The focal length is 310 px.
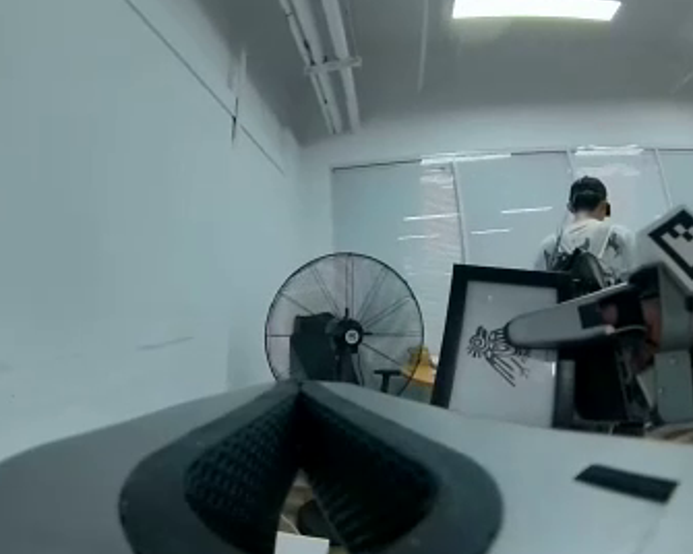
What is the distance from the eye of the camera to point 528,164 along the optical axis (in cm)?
256.4

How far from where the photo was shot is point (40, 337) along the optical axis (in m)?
0.493

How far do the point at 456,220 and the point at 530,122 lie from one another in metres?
1.212

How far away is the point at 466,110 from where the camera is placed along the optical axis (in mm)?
2633

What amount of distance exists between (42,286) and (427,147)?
112.58 inches

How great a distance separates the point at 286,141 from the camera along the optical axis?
2421 mm

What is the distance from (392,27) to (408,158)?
1314 mm

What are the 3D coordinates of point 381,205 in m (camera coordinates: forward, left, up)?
(2.737, -0.321, 0.627)

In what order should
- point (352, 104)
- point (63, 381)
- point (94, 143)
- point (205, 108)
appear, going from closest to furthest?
point (63, 381)
point (94, 143)
point (205, 108)
point (352, 104)

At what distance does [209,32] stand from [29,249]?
1.412 m

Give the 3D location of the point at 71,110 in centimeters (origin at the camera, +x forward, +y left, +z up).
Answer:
(51.9, 67.8, 39.7)

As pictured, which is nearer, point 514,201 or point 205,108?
point 205,108

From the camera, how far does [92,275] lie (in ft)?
2.110

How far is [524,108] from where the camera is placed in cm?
255.4

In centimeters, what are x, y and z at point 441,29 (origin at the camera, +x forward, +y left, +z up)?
(239.6, -99.9, 228.8)

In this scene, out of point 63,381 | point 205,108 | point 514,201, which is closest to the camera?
point 63,381

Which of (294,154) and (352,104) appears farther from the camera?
(294,154)

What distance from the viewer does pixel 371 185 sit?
2.758 meters

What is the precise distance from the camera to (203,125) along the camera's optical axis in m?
1.150

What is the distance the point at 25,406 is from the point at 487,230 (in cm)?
293.8

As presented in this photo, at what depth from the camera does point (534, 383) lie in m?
0.214

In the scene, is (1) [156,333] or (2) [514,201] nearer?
(1) [156,333]

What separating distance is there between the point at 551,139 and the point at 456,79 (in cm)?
106.3
